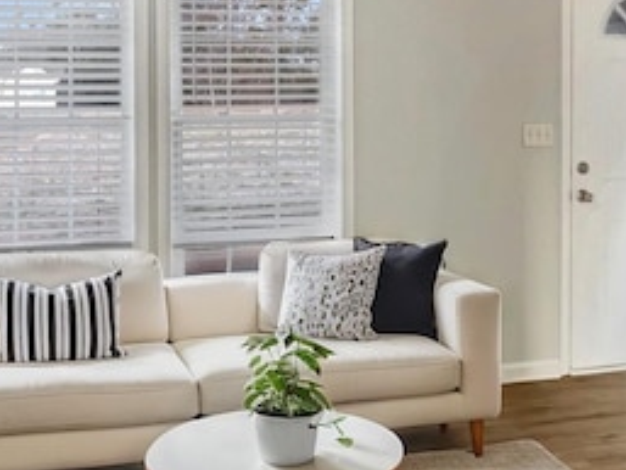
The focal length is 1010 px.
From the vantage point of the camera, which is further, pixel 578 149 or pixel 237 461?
pixel 578 149

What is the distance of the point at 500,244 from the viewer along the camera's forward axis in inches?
201

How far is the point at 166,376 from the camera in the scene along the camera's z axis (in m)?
3.60

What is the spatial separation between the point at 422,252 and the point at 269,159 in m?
0.99

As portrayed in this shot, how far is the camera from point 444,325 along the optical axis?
406cm

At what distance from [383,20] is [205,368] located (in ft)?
6.80

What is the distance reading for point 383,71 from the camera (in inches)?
193

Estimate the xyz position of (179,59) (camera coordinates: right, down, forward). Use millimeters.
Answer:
(-616, -802, 4652)

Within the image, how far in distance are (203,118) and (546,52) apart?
70.0 inches

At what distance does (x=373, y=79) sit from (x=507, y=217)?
0.98m

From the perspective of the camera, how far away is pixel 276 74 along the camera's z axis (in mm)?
4789

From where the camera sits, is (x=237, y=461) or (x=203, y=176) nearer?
(x=237, y=461)

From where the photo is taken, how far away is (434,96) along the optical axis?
4968 mm

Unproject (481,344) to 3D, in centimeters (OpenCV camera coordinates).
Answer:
(66, 43, 395)

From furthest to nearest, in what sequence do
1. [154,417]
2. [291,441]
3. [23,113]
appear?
[23,113]
[154,417]
[291,441]

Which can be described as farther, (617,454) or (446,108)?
(446,108)

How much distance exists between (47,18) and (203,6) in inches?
27.7

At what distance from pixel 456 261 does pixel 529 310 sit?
0.48m

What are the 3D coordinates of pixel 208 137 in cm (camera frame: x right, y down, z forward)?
(-49, -45, 471)

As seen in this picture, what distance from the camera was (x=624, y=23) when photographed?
525cm

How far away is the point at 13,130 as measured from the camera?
449 cm

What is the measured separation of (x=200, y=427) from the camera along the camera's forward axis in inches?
122

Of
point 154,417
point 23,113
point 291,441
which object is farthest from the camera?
point 23,113
